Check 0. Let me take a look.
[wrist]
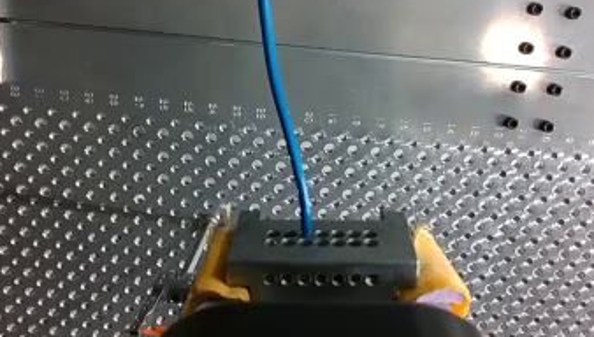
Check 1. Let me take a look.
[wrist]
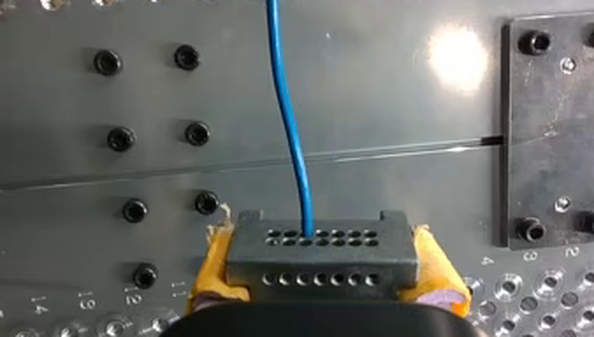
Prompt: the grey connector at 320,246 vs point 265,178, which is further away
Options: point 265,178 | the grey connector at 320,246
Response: point 265,178

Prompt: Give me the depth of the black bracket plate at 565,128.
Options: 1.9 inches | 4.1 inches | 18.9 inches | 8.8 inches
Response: 8.8 inches

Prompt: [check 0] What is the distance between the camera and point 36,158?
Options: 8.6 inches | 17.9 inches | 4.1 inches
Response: 17.9 inches

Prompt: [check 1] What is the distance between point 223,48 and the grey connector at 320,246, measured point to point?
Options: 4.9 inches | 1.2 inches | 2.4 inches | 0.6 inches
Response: 4.9 inches

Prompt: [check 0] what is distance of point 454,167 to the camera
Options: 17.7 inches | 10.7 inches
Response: 17.7 inches

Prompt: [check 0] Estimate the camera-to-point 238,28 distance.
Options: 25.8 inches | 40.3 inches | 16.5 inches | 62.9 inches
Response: 16.5 inches

